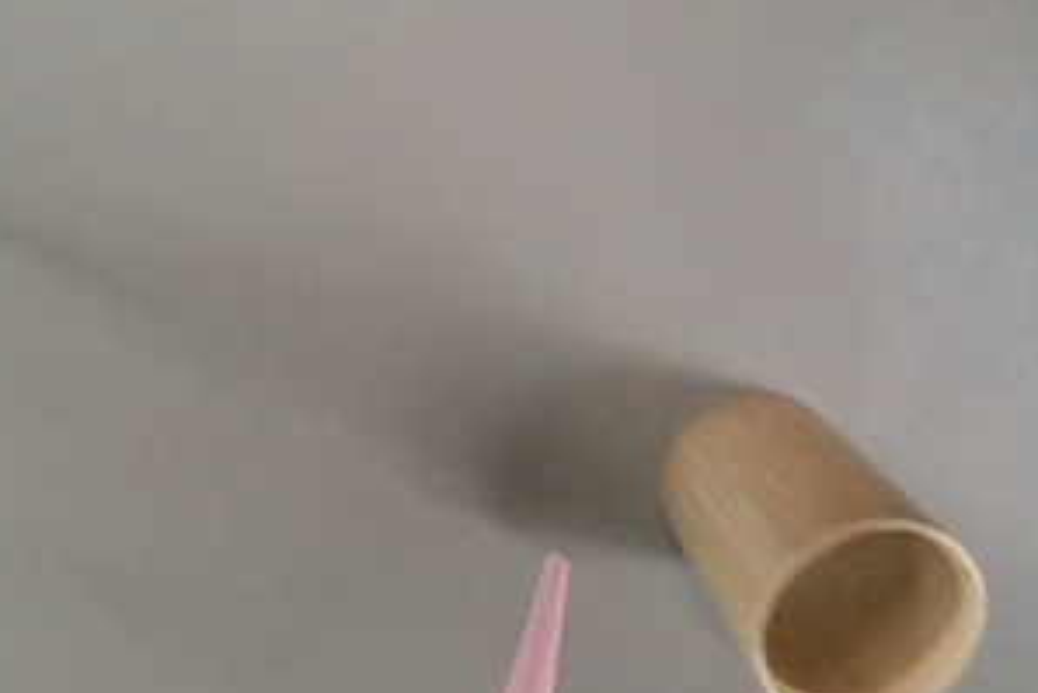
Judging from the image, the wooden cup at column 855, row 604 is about 14cm long.
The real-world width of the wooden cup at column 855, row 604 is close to 8cm.
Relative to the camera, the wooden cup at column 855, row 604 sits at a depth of 51cm.
